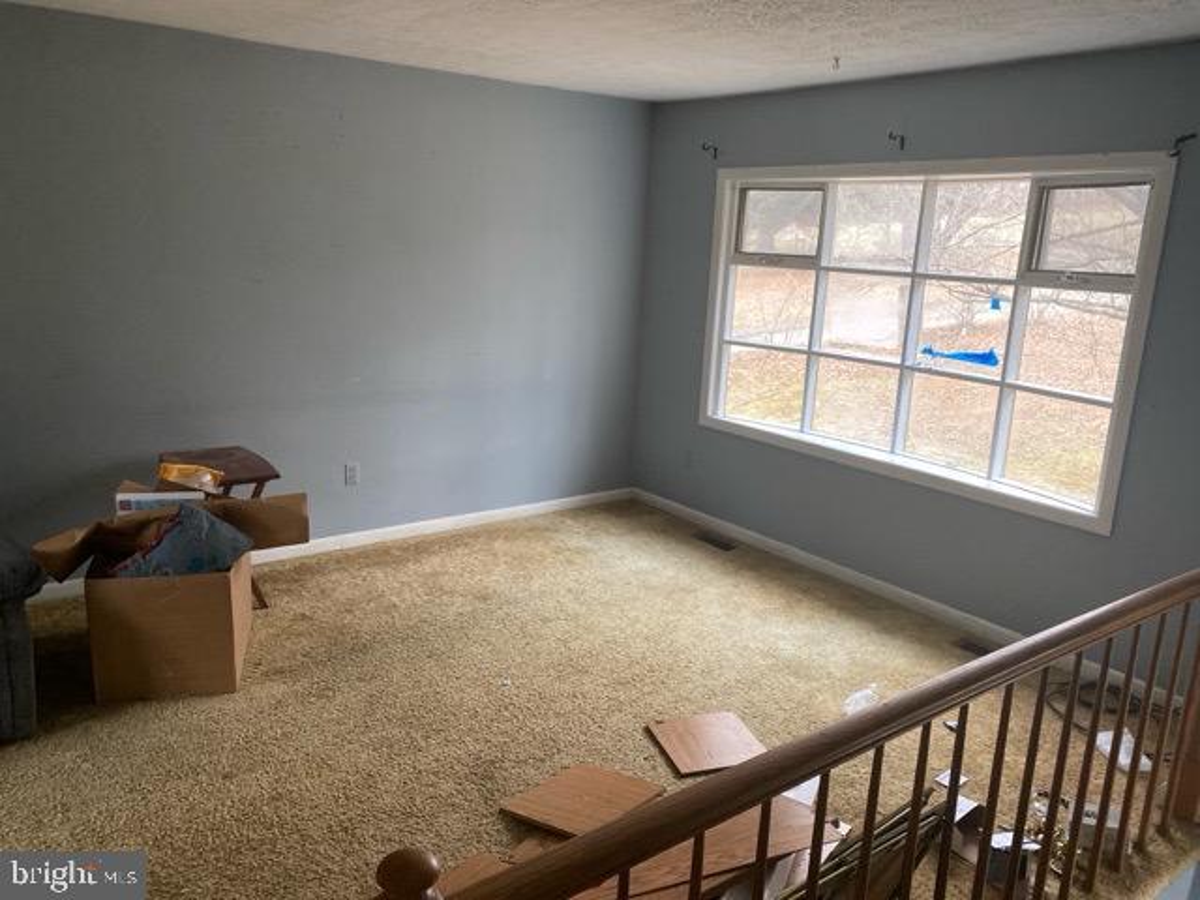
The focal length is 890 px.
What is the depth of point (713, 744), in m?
2.920
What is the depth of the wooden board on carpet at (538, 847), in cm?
237.3
